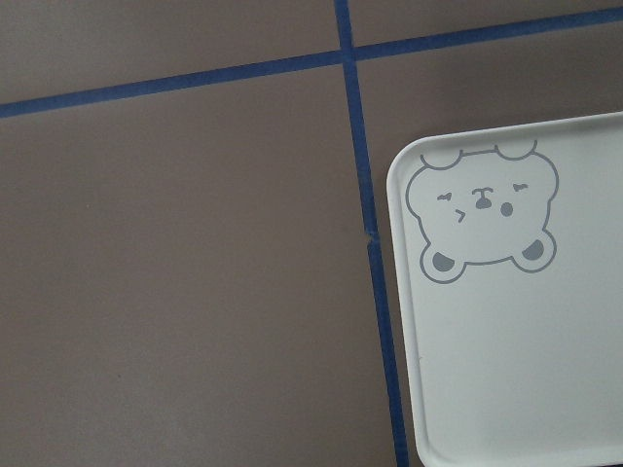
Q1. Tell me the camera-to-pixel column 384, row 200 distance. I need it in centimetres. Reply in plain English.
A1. Somewhere near 34.1 cm.

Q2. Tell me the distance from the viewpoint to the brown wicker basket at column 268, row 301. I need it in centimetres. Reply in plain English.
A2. This image doesn't seem to have a brown wicker basket in it.

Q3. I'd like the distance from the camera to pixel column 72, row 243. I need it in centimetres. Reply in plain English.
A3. Roughly 35.1 cm from the viewpoint.

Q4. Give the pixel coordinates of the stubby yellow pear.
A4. No stubby yellow pear in view, so I can't say.

